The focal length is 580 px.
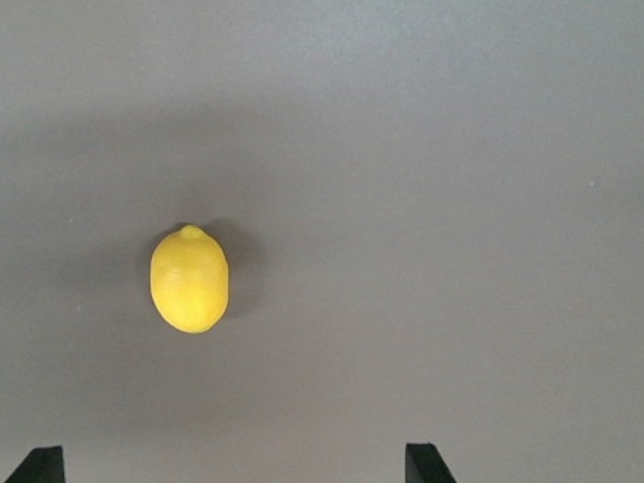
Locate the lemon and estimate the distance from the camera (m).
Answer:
[190,282], 0.445 m

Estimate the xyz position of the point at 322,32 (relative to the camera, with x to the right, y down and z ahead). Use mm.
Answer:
(0, -164, 454)

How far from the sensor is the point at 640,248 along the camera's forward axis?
1.727 ft

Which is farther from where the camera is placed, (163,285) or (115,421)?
(115,421)

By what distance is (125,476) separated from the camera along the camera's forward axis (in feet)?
1.853

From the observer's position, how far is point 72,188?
477 millimetres

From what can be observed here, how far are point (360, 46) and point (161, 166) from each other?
18.8 centimetres

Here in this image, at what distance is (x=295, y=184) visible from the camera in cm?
48.9

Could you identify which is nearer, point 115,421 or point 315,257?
point 315,257

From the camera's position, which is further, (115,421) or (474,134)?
(115,421)

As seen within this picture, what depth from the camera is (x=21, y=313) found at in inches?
19.95

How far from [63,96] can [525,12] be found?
37.3cm

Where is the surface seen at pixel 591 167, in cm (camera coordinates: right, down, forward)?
(22.4, -6.2, 50.2)

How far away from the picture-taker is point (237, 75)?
45.9 cm

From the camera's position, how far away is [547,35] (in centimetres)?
46.7

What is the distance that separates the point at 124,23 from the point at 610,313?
49.0 cm

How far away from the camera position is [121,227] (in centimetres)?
49.0

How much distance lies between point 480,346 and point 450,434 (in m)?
0.098
